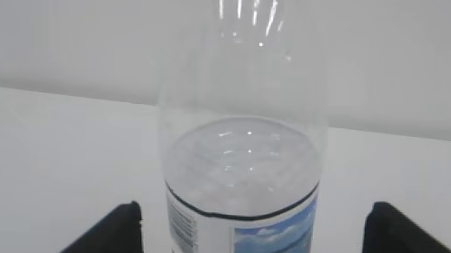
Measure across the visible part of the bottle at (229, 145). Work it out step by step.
Physical size: about 15.3 cm
Edge pixels: (160, 145), (324, 145)
Apparent size = 324 - 160 = 164 px
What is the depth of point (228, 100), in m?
0.455
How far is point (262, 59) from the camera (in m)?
0.423
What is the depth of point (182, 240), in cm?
16.5
